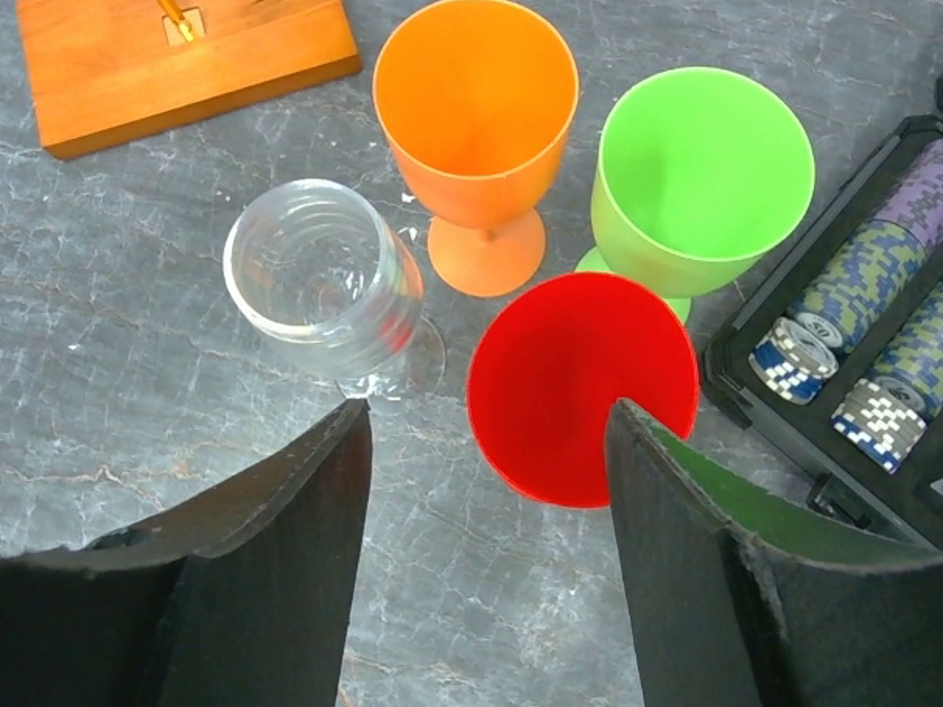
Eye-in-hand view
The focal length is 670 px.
If this photo were turned upside down, would the orange cup at (476, 80) show up to the right or left of the green cup at (705, 154)? Answer: Right.
Which side of the green cup at (705, 154) is the inner side, facing the orange cup at (476, 80), in the image, left or right? Answer: Left.
